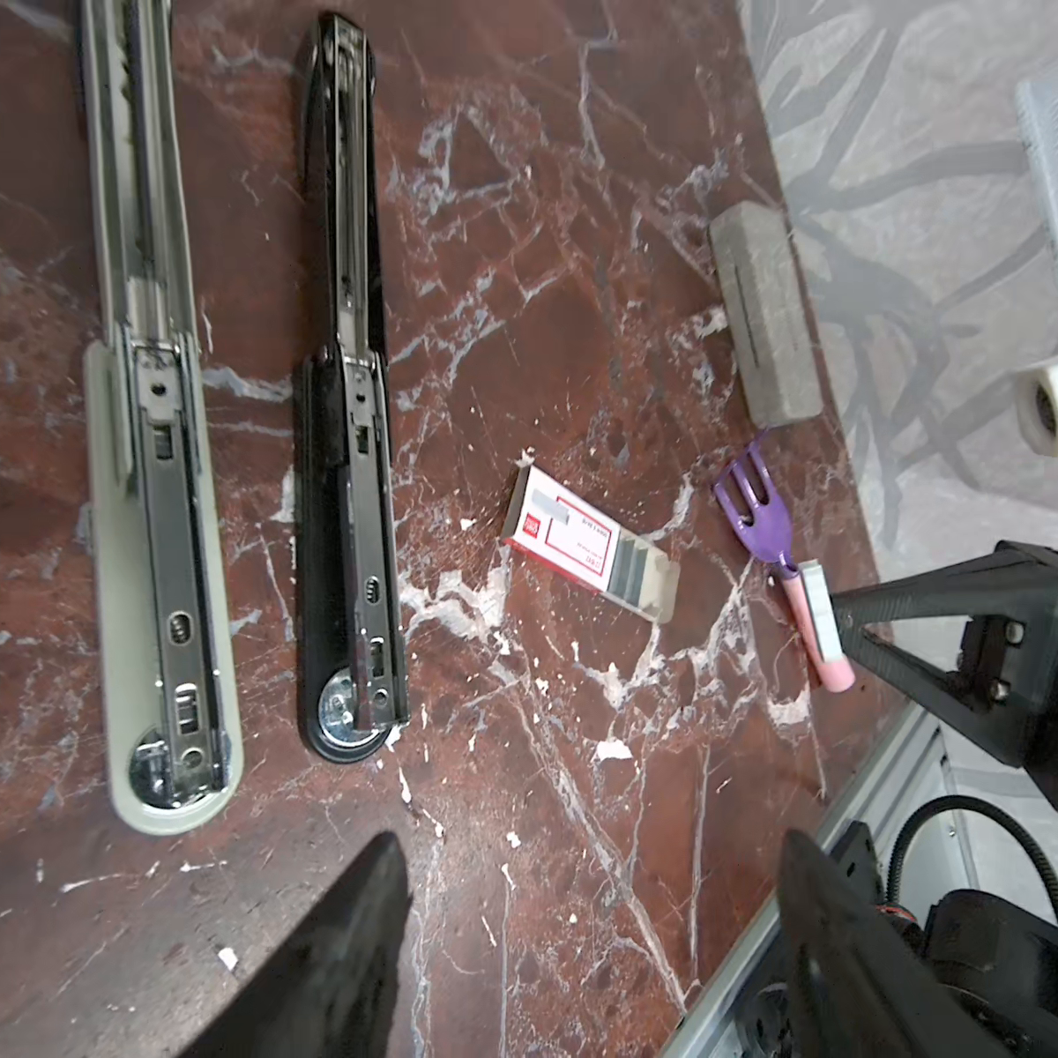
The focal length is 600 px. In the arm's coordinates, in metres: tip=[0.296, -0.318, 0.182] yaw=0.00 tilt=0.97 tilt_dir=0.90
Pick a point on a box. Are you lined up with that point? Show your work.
Box: pixel (555, 526)
Where the gripper would land if lowered straight down: (267, 763)
Gap right in the image ≈ 0.123 m
Gap up in the image ≈ 0.101 m
Image right, in the arm's axes = (cos(yaw), sin(yaw)) = (cos(0.00), sin(0.00)) = (1.000, 0.000)
Image up, in the arm's axes = (-sin(yaw), cos(yaw)) = (0.000, 1.000)
Move = gap right · image right + gap up · image up = 0.123 · (1.000, 0.000) + 0.101 · (0.000, 1.000) = (0.123, 0.101) m
New position = tip + move = (0.296, -0.318) + (0.123, 0.101) = (0.419, -0.217) m
Length of the move = √(0.123² + 0.101²) = 0.159 m
Lined up (within 0.02 m)? 0.159 ≥ 0.02, so no
